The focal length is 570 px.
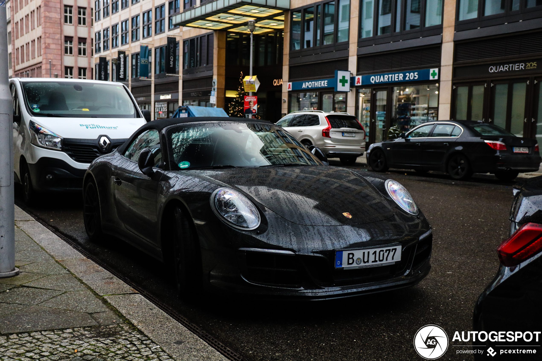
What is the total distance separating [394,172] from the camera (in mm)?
15961

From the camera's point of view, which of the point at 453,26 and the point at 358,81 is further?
the point at 358,81

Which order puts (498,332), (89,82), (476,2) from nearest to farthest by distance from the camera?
(498,332), (89,82), (476,2)

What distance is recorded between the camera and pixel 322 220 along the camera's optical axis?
347cm

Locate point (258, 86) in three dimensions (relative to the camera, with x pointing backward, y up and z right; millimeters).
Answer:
(-26984, 4448, -601)

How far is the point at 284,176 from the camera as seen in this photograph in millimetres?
4121

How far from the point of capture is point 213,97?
30.2m

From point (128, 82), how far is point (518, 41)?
4231 cm

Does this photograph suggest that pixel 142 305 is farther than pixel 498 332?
Yes

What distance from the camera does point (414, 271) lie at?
12.0ft

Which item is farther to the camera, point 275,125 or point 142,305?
point 275,125

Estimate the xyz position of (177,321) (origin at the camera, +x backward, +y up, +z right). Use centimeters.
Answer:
(-337, -84, -55)

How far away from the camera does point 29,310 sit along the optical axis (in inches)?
136

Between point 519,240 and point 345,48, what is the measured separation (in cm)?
2625

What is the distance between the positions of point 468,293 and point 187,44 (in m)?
40.4

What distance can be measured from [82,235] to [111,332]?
328cm

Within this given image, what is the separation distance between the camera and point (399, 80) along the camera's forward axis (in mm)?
24062

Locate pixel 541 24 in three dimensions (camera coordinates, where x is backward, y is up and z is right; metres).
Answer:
(-18.36, 5.03, 8.72)

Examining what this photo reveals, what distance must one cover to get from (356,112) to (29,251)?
74.2 ft

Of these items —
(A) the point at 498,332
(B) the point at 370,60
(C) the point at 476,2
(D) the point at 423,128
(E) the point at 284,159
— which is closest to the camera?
(A) the point at 498,332

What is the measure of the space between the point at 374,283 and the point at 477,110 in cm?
1888

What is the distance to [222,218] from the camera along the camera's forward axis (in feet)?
11.3

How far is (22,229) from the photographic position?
19.6ft
